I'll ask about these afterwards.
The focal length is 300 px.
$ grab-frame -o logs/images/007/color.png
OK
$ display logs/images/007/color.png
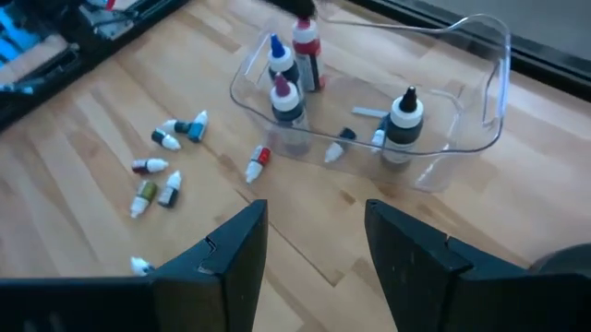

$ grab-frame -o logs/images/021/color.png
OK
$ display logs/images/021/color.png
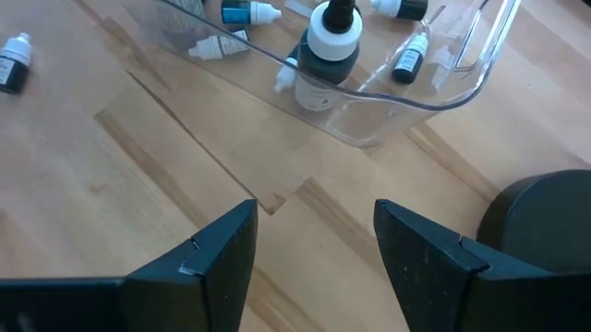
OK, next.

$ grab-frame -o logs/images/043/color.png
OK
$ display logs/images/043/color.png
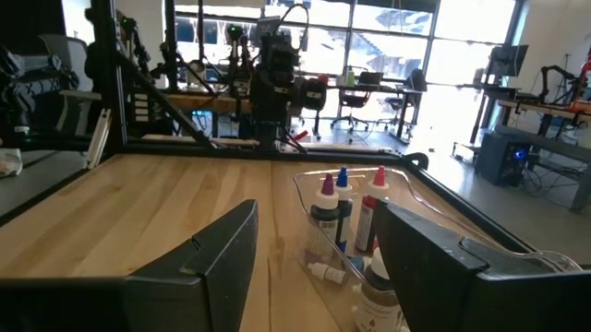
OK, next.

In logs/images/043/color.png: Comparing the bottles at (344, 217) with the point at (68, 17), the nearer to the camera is the bottles at (344, 217).
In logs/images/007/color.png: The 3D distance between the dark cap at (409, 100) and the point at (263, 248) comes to 21.8 cm.
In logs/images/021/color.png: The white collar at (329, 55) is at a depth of 16.4 cm.
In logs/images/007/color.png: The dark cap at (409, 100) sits 26.3 cm from the camera.
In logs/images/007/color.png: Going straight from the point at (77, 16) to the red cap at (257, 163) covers 41.7 cm.
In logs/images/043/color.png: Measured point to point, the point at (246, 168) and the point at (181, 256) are 63.5 cm apart.
